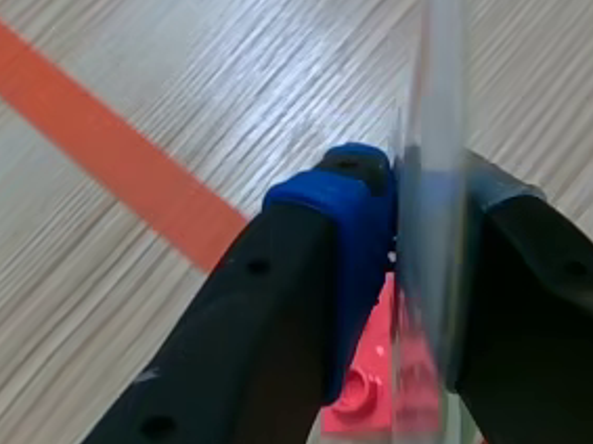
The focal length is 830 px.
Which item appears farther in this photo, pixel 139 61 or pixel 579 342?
pixel 139 61

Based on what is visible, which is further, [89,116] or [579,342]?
[89,116]

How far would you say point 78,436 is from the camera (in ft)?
0.772

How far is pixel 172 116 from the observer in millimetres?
264

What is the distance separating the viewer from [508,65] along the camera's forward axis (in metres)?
0.248

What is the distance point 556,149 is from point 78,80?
156 mm

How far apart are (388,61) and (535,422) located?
17.4cm

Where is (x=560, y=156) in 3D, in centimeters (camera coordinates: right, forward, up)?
(7.7, 23.5, 1.9)

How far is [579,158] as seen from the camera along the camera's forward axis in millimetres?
234

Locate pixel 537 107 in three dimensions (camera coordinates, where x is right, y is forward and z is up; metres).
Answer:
(0.072, 0.241, 0.034)

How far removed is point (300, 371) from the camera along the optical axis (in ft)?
0.329

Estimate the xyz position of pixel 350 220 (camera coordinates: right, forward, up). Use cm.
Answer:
(0.7, 11.3, 0.0)

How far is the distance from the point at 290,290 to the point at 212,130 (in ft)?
0.565

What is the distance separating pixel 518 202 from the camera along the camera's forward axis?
10.9cm

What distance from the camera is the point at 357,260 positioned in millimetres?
117

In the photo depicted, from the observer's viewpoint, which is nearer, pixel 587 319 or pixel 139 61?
pixel 587 319

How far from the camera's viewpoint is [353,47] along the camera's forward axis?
26.0 cm

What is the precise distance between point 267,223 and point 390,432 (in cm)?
12.8

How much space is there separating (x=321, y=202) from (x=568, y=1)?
176 millimetres

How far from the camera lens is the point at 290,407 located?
9.7cm

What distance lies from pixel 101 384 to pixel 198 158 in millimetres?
72
